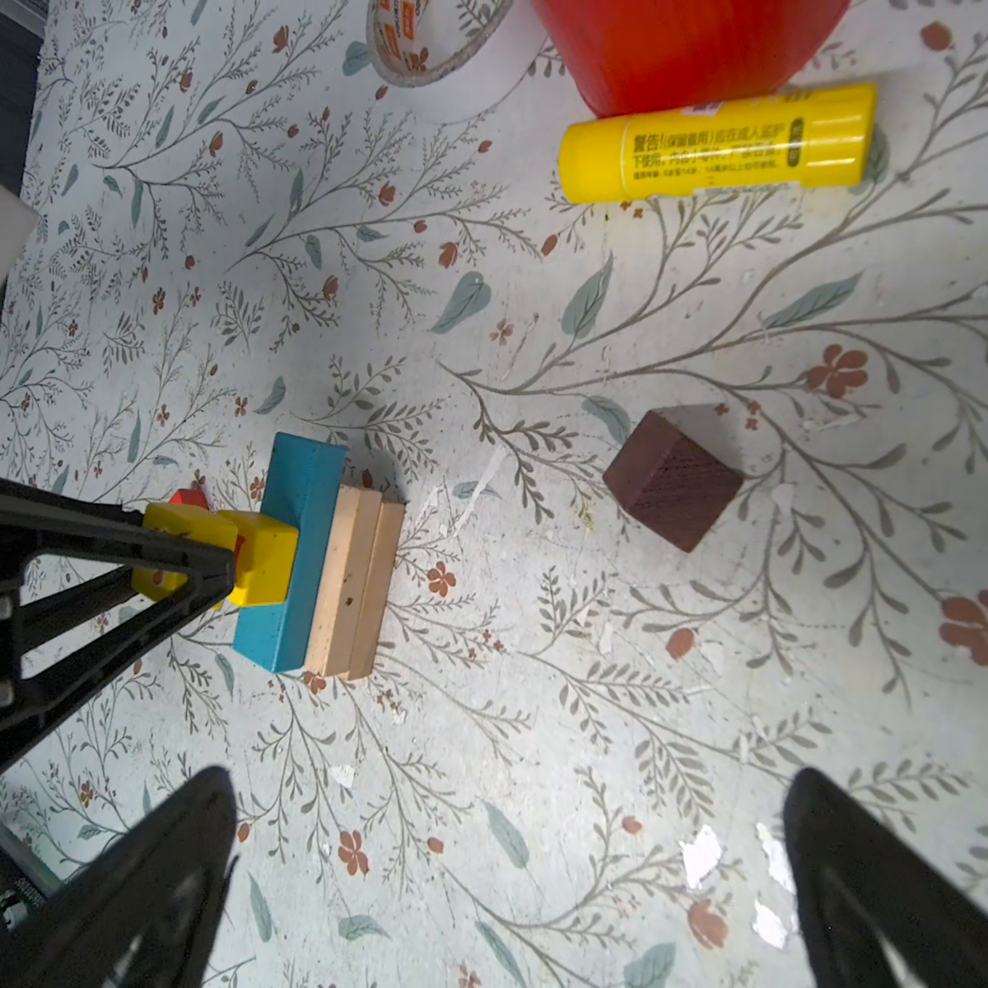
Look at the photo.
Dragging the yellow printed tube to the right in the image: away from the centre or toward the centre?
away from the centre
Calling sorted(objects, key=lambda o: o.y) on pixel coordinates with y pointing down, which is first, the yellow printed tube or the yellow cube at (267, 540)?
the yellow printed tube
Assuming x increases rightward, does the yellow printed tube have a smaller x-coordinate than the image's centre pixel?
no
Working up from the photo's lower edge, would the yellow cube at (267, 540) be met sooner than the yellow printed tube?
yes
